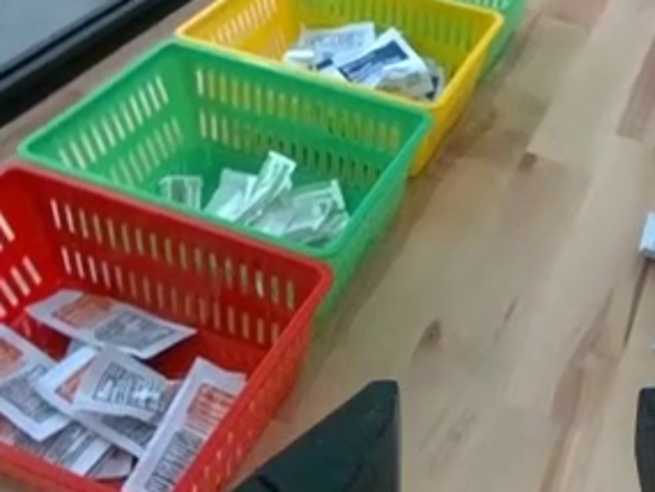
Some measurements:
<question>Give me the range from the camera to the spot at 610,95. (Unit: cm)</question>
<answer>47.5 cm</answer>
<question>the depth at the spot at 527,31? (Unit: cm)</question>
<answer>53.7 cm</answer>
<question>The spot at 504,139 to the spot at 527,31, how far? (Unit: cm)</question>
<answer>14.0 cm</answer>
